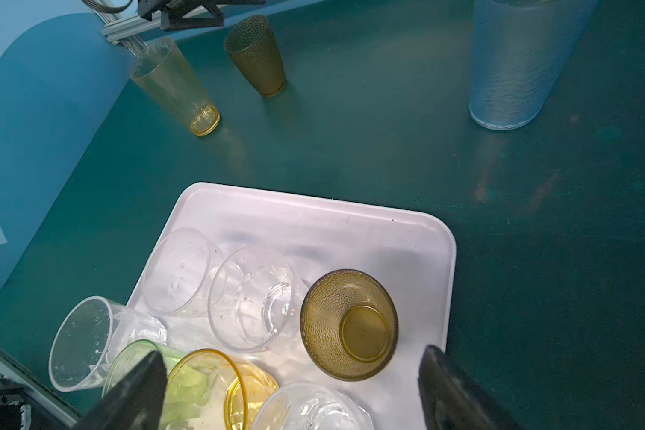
Q1. Is the tray seen at (327, 235) found to the left or right of the pale blue tumbler seen at (515, 50) in this wrist-cam image?
A1. left

Q2. Take the tray seen at (327, 235) as the reference point: in the frame, is the pale blue tumbler seen at (515, 50) up or down from it?
A2. up

Q3. Toward which side of the frame must the amber tumbler seen at (250, 45) be moved to get to the pale blue tumbler seen at (515, 50)? Say left or right.
A3. right

Q4. to bring the amber tumbler seen at (250, 45) to the pale blue tumbler seen at (515, 50), closer to camera or farther from camera?
A4. closer

